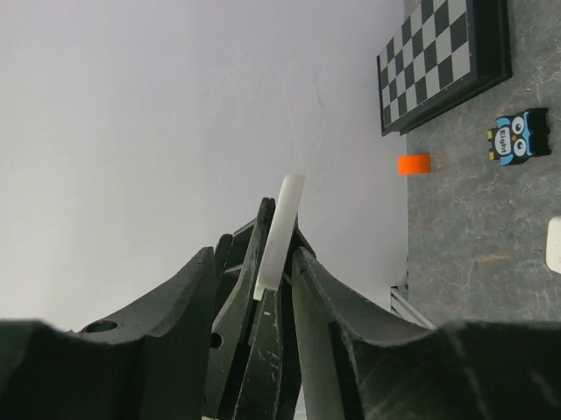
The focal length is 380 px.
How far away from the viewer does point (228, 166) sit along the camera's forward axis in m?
0.783

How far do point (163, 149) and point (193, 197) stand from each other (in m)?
0.116

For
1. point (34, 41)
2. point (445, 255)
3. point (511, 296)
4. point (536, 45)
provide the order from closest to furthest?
point (536, 45)
point (511, 296)
point (445, 255)
point (34, 41)

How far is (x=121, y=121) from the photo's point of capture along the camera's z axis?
0.749m

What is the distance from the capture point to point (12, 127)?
72.9 centimetres

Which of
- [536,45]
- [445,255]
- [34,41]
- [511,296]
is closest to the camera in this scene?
[536,45]

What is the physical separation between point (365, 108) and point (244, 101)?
0.814 ft

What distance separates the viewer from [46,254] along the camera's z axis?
0.768 metres

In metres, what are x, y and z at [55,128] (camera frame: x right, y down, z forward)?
(-0.456, -0.166, 0.738)

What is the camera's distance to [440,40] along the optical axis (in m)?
0.508

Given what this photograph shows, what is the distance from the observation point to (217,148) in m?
0.776

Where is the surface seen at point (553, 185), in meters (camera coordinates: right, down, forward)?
(0.270, -0.024, 0.390)

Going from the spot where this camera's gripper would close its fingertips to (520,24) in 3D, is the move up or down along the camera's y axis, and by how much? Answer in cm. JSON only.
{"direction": "up", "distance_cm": 21.7}

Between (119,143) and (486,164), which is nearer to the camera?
(486,164)

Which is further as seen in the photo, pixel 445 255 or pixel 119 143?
pixel 119 143

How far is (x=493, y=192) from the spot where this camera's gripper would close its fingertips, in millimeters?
434

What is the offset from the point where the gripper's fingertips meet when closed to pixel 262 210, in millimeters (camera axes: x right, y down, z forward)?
(3, -17, 13)

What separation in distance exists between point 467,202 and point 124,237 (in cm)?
63.9

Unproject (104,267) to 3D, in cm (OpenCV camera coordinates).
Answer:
(-37.5, 12.2, 78.4)

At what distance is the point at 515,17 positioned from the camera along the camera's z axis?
42.5 centimetres

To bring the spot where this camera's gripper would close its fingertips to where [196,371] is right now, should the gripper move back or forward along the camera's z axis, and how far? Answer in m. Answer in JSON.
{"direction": "back", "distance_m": 0.054}

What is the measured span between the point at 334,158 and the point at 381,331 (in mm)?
742

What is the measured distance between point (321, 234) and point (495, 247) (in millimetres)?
378

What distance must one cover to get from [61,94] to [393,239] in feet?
2.449

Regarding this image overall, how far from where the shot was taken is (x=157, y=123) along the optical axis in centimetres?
75.7

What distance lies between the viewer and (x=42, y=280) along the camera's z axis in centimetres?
77.4
